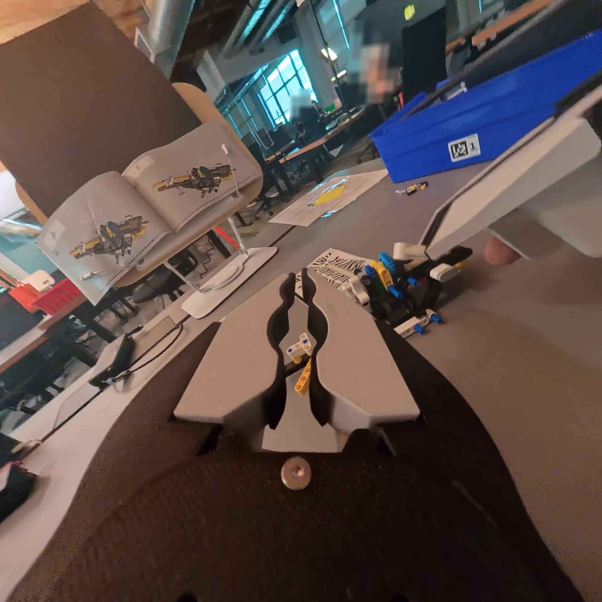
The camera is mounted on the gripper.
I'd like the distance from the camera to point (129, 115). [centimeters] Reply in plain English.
Point (129, 115) appears at a camera distance of 42.1 centimeters.
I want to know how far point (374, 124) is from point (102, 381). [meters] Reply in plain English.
The distance separating point (374, 124) and point (102, 381) is roughly 2.942 meters.
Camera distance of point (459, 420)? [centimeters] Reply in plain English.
The depth of point (459, 420) is 6.4 centimeters.
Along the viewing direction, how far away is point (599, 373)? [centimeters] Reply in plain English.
Point (599, 373) appears at a camera distance of 13.8 centimeters.
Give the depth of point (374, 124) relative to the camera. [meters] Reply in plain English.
The camera sees point (374, 124) at a depth of 2.457 meters.
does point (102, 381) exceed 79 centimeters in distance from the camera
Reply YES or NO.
NO.
